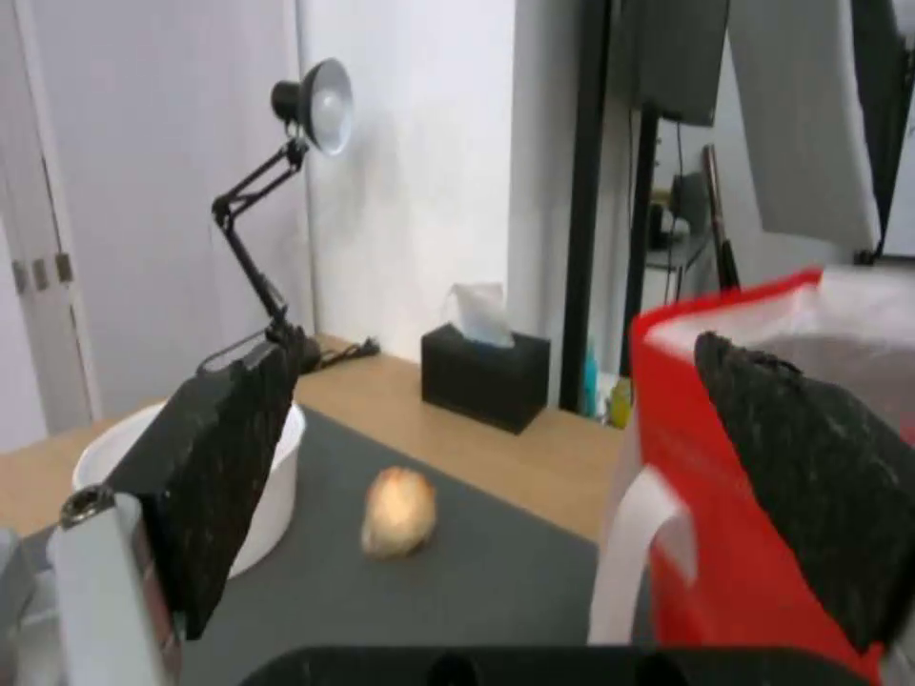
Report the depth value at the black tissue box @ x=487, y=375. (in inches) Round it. 31 inches
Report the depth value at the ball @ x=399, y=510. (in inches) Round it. 21 inches
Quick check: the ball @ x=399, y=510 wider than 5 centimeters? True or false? true
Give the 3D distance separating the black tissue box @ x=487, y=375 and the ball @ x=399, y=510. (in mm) 295 millimeters
